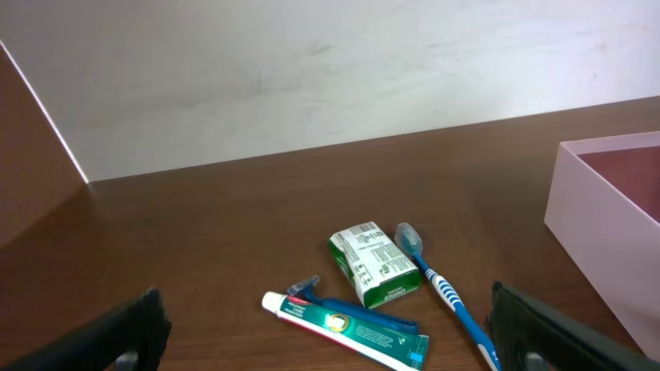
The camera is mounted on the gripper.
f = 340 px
Please say distance from gripper finger tip until the blue-white toothbrush seen at (408, 241). Report lengths in centimeters. Return JSON. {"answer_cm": 25.7}
